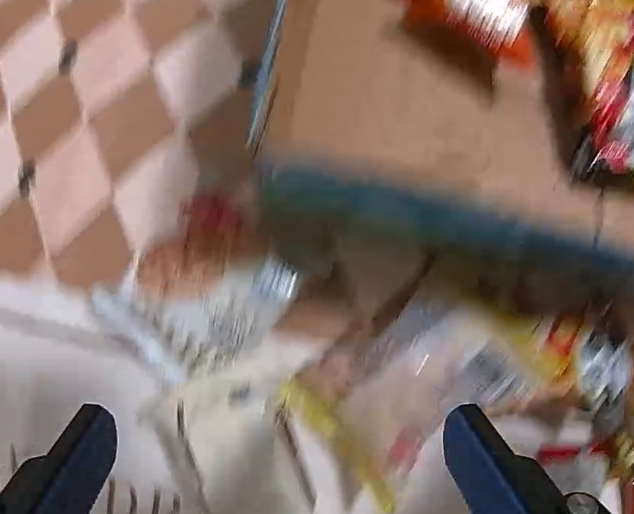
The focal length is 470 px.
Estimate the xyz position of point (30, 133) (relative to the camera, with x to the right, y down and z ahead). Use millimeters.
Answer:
(-164, -74, 226)

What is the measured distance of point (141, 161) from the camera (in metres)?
0.23

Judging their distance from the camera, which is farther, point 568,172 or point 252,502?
point 568,172

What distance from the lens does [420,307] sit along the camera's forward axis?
0.23 metres

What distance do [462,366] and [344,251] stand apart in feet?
0.27

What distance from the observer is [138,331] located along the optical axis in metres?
0.22

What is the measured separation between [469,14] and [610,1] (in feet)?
0.45

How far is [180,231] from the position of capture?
8.98 inches

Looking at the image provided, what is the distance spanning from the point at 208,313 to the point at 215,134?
9.4 cm

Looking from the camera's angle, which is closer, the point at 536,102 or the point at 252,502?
the point at 252,502

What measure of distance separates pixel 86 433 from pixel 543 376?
210 mm

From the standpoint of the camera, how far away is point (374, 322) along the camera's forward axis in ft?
0.76

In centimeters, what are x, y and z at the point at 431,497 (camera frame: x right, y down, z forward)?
(6.4, 12.9, 22.3)

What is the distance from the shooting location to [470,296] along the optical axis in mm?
231

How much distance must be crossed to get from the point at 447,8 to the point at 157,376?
247 millimetres

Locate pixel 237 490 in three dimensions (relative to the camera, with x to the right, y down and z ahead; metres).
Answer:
(-0.039, 0.118, 0.212)

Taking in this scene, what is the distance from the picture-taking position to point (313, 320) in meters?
0.23

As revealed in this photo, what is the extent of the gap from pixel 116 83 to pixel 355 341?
0.638 feet

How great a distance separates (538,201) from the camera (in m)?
0.25

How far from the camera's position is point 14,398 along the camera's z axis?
0.671 feet
